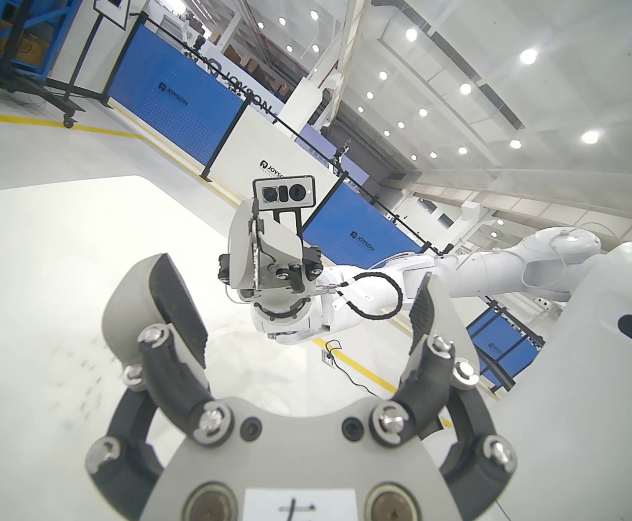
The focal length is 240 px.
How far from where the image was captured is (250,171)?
300.5 centimetres

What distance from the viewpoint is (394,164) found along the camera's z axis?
683.2 centimetres

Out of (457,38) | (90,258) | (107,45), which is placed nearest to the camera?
(90,258)

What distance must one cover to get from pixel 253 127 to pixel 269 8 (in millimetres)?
4842

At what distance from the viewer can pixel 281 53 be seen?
589.2 cm

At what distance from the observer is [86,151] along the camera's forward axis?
1762 millimetres

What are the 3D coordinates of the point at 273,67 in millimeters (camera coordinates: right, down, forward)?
(-1100, -4963, 6028)

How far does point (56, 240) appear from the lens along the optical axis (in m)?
0.311

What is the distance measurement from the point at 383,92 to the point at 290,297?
736.3cm

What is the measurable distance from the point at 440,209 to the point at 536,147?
217.5cm

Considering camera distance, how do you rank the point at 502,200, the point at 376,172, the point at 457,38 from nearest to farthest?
the point at 457,38 → the point at 502,200 → the point at 376,172

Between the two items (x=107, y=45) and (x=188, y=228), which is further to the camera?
(x=107, y=45)

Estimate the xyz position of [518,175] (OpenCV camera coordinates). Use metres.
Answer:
(4.398, -1.835, 5.164)

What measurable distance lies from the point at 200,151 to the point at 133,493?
349.9cm

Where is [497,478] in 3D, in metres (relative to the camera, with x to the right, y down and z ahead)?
(0.046, 0.056, 0.057)

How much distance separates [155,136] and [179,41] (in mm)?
1090

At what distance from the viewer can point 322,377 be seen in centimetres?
167.1

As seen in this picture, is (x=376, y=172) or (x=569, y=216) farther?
(x=376, y=172)

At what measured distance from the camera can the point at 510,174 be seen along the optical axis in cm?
535.4

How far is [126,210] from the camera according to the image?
47.2 cm

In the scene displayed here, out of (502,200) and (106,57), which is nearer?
(106,57)

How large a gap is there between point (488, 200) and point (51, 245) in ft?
22.761

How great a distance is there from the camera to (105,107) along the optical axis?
8.632 feet
